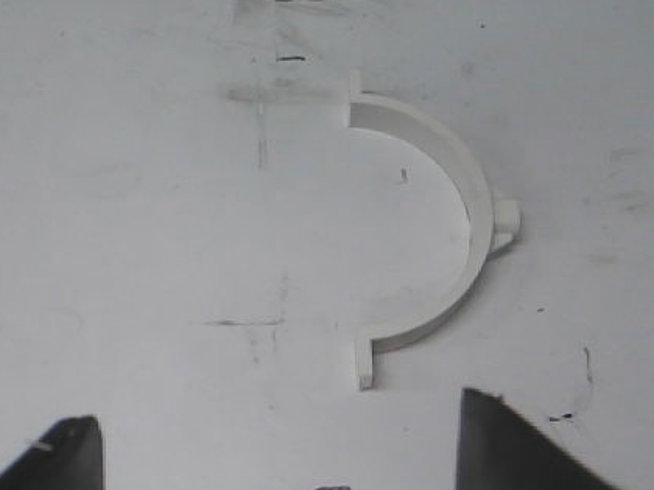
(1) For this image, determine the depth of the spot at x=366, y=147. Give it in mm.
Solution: 375 mm from the camera.
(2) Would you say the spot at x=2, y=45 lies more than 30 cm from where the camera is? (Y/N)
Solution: Y
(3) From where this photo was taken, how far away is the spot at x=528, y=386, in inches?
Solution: It's 12.8 in away.
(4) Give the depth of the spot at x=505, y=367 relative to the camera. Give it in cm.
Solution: Depth: 32.9 cm.
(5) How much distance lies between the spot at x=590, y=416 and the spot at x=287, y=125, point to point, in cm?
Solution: Around 18.9 cm.
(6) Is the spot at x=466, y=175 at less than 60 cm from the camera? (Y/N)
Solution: Y
